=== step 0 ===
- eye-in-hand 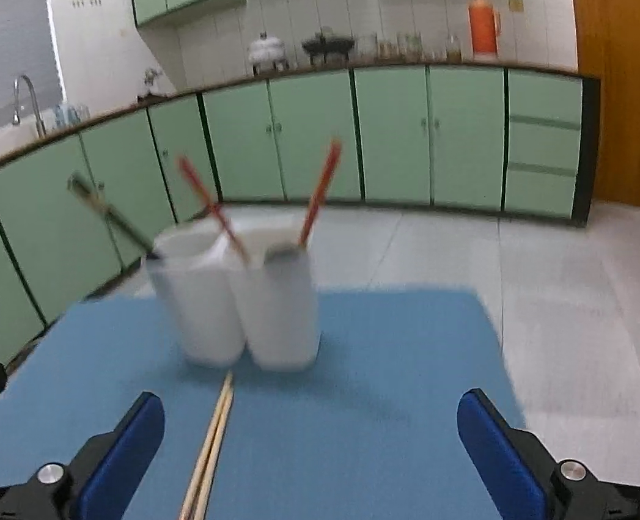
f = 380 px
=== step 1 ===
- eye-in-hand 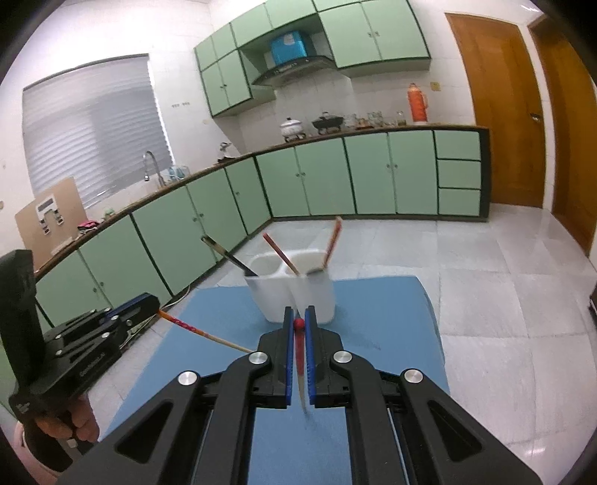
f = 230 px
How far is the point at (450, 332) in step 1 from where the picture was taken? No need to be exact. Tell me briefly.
Around 80 cm.
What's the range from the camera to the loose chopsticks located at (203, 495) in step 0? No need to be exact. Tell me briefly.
Looks like 22 cm.
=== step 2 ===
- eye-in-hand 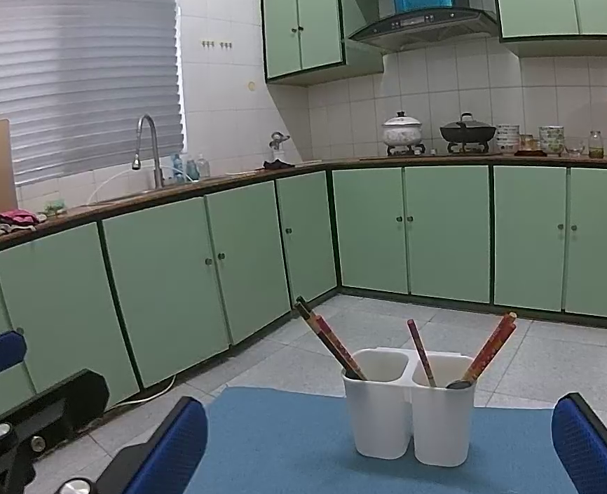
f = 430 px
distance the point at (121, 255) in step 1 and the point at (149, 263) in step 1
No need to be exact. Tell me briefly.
About 22 cm apart.
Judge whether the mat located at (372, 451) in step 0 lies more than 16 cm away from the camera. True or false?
True
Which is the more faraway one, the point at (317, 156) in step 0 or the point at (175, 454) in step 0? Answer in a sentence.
It's the point at (317, 156) in step 0.
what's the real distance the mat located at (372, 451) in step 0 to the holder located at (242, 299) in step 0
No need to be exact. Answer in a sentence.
It comes to 16 cm.
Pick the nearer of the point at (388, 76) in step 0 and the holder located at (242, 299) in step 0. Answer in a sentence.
The holder located at (242, 299) in step 0 sits closer.
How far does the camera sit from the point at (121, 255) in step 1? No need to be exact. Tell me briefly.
Depth: 113 cm.
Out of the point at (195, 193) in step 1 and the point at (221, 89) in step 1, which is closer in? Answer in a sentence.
That would be the point at (195, 193) in step 1.
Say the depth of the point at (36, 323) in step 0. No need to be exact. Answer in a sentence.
I'd say 120 cm.
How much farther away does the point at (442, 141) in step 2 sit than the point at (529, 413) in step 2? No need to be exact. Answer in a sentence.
It's 199 cm deeper.
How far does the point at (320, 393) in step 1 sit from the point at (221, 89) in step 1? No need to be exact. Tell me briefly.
Close to 277 cm.
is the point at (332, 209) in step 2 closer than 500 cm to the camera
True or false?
True
